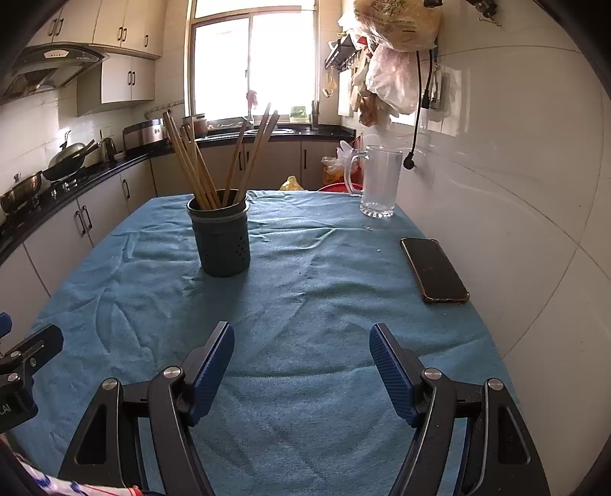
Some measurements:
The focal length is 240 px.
### Given the point at (401, 181) and the point at (262, 246), return the one farther from the camera.
The point at (401, 181) lies farther out.

### What is the depth value of the point at (320, 136)?
It's roughly 131.4 centimetres from the lens.

### Which is nearer to the camera, would you say: the point at (341, 439) or the point at (296, 296)?
The point at (341, 439).

### What depth would a depth sensor at the camera report for the point at (427, 166)?
About 56.2 centimetres from the camera.

### How much distance separates the camera from the point at (214, 206)?
Approximately 30.4 centimetres.

### What's the as-the-crow-flies distance from the point at (262, 246) to the point at (401, 181)?
About 61.0 centimetres apart.

